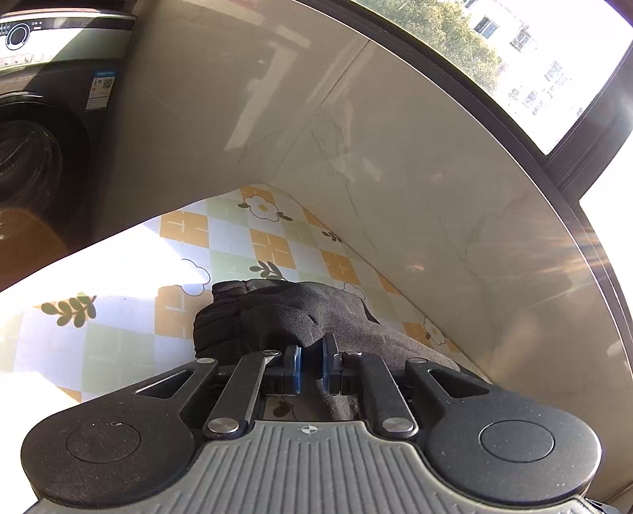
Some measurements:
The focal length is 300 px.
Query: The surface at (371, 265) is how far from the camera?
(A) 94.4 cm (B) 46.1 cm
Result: (B)
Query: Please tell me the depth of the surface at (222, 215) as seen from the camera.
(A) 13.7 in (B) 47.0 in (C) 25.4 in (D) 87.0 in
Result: (A)
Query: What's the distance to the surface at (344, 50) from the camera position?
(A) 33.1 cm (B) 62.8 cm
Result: (A)
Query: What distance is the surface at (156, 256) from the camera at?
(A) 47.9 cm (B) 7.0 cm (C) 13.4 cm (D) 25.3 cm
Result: (D)
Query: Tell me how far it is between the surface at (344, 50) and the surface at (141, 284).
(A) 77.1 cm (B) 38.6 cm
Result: (B)
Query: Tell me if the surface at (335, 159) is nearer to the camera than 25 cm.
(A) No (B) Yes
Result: (A)
